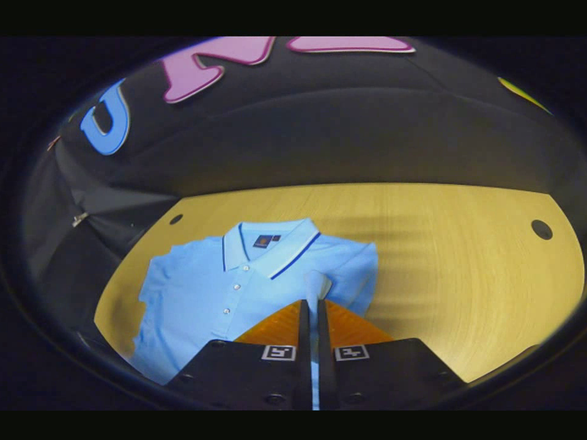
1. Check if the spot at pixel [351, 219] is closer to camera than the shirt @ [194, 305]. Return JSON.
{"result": false}
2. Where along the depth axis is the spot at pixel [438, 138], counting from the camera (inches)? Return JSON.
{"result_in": 9.9}
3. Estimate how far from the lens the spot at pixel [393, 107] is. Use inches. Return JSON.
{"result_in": 9.2}
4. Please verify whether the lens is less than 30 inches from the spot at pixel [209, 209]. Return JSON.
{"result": true}
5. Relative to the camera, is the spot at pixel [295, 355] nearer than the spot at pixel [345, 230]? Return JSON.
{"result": true}
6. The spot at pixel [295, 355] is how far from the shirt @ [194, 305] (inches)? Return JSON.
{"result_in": 10.8}
